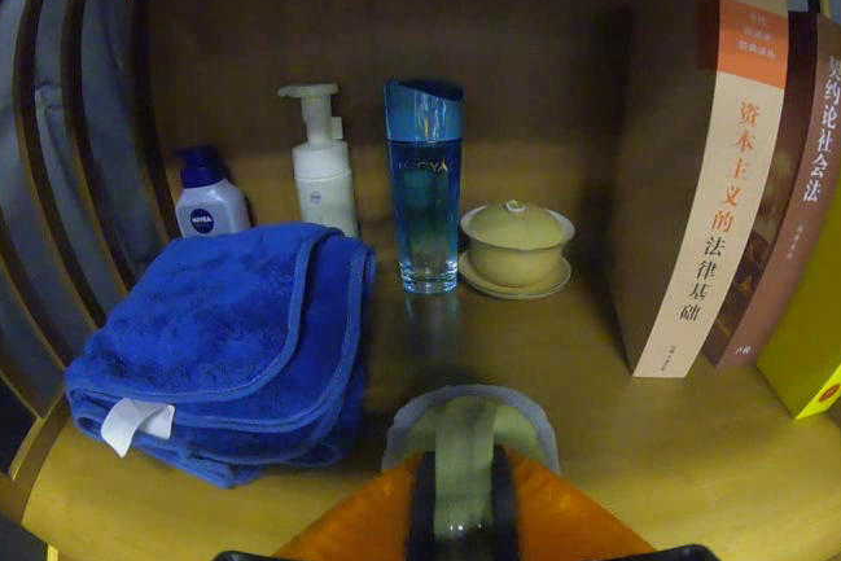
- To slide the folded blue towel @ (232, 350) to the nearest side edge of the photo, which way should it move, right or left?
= left
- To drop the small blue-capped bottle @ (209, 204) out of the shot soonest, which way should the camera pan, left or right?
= right
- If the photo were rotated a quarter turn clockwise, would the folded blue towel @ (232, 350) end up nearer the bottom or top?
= top
